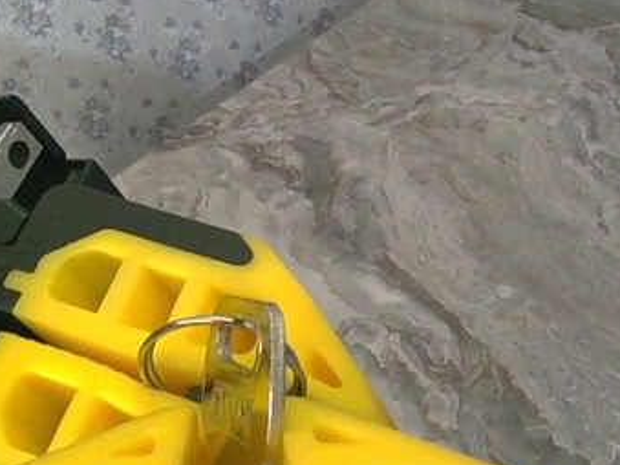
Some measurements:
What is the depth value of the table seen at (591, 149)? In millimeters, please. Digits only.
551
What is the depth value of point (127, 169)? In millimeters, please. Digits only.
753
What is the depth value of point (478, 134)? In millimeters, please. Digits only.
592
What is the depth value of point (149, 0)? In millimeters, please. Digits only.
680
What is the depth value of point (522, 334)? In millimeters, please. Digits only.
463
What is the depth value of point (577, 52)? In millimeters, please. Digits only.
630
